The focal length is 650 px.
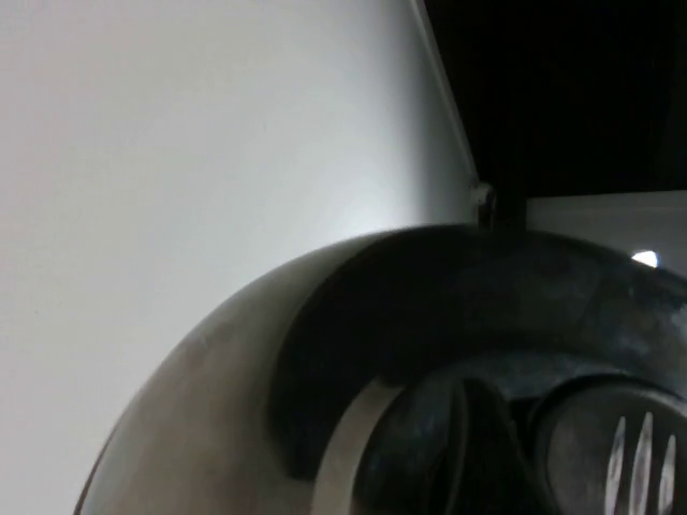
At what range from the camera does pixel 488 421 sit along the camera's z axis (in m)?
0.095

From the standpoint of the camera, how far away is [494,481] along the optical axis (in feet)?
0.260

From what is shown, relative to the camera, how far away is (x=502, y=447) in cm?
8.7

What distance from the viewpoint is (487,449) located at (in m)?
0.087
